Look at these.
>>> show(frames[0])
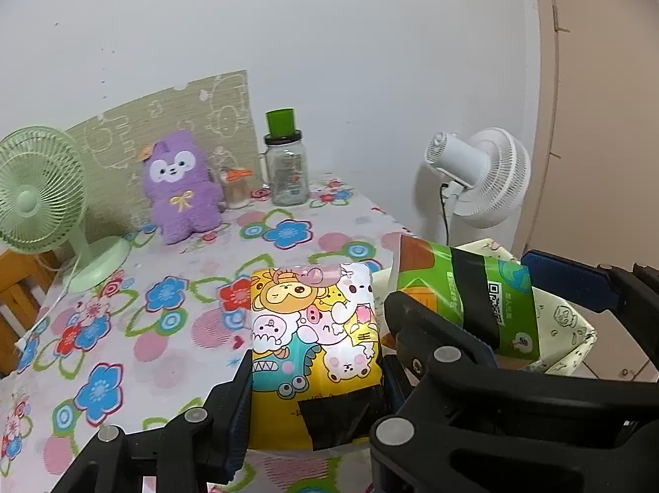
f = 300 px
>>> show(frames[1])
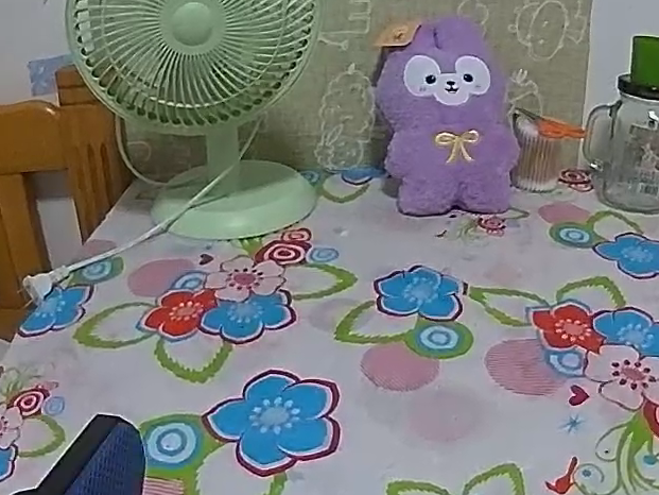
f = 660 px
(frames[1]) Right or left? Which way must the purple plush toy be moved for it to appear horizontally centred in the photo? Left.
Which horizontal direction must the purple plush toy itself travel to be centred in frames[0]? Right.
